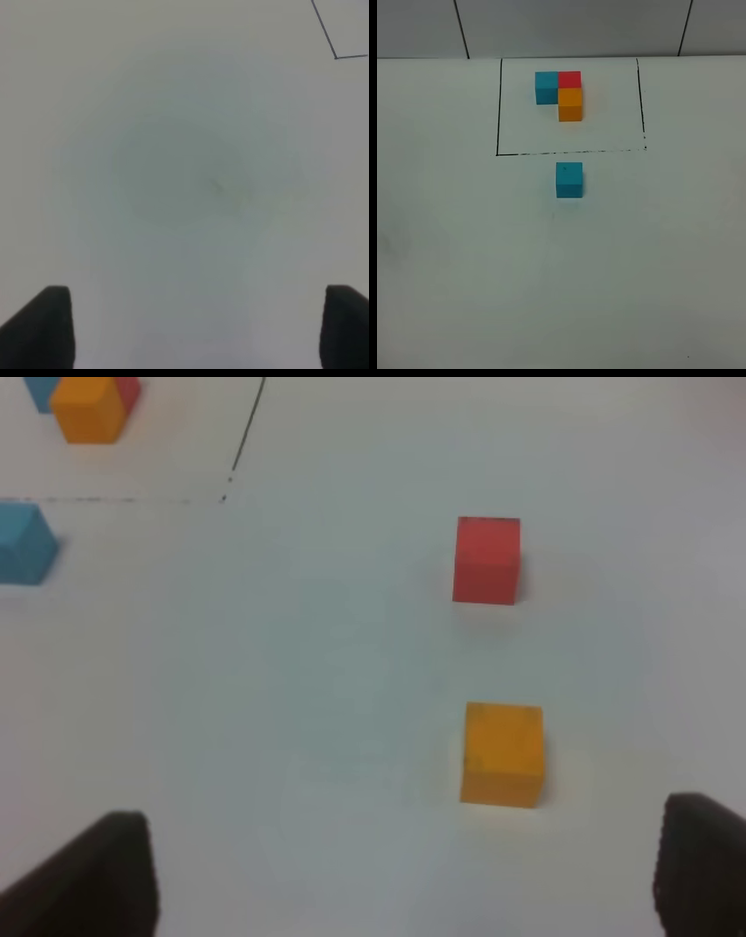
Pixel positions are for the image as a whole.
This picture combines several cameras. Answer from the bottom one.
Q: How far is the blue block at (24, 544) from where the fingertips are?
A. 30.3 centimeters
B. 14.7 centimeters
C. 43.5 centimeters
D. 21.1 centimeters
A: C. 43.5 centimeters
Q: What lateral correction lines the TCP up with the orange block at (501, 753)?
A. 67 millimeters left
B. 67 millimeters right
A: B. 67 millimeters right
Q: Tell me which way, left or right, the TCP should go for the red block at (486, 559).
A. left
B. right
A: B. right
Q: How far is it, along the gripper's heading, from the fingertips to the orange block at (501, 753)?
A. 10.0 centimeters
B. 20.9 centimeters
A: B. 20.9 centimeters
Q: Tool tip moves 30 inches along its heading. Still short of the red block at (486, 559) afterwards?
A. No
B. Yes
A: A. No
